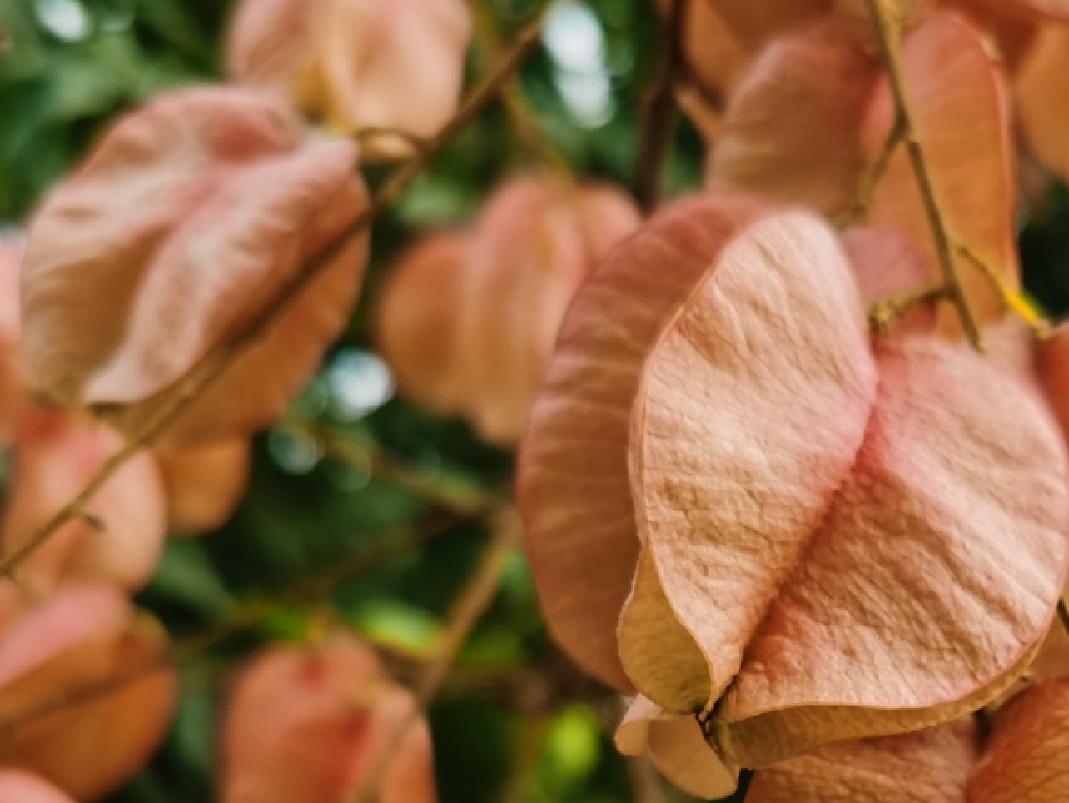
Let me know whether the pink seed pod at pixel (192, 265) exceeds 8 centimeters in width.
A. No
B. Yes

A

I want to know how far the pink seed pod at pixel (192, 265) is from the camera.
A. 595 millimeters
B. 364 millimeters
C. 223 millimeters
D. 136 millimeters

B

